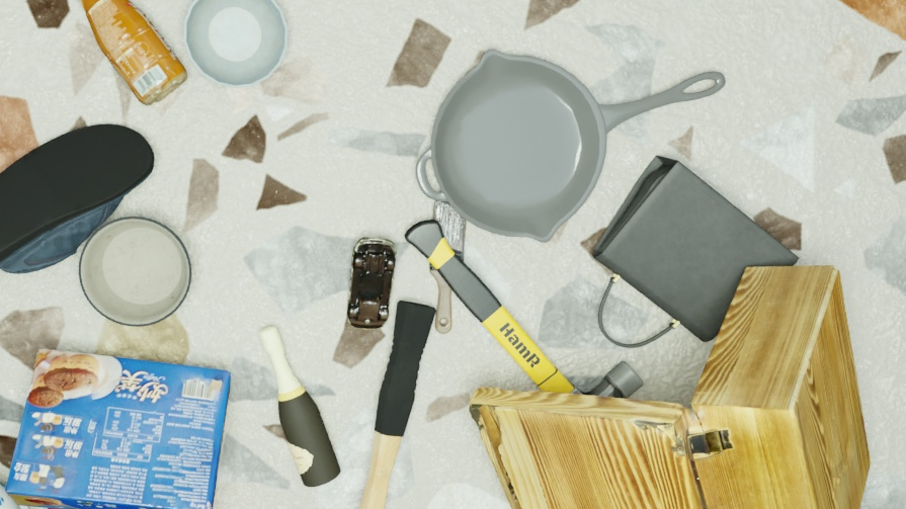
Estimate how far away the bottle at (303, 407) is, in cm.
103.6
